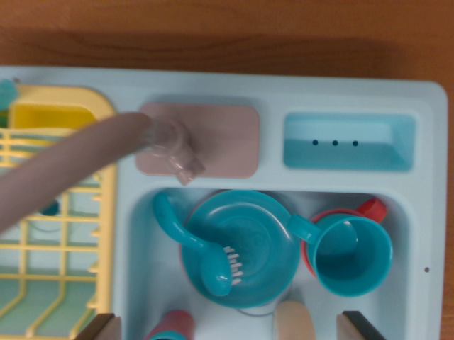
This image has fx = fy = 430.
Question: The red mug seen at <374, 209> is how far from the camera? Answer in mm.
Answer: About 334 millimetres.

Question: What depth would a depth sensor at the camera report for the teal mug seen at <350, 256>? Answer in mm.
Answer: About 348 millimetres.

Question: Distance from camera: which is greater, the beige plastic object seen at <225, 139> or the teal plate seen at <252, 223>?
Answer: The teal plate.

